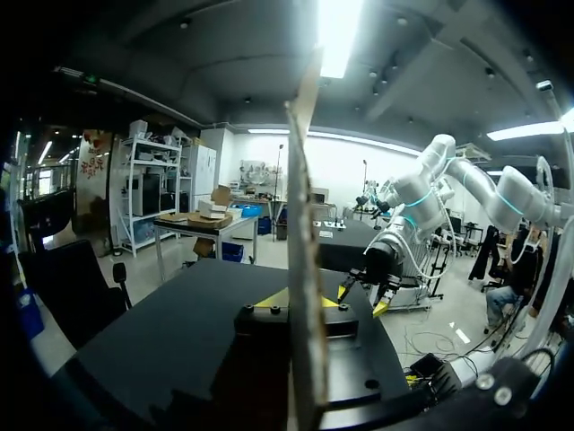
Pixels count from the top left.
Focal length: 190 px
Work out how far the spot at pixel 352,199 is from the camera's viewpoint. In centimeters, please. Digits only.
469.8
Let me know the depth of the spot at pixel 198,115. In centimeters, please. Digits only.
324.4
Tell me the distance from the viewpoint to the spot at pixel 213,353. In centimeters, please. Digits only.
29.8
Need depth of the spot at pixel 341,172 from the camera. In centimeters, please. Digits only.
461.8
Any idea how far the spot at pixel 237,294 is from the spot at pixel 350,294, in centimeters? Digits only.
38.0
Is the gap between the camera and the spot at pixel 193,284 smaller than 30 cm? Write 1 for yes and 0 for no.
0
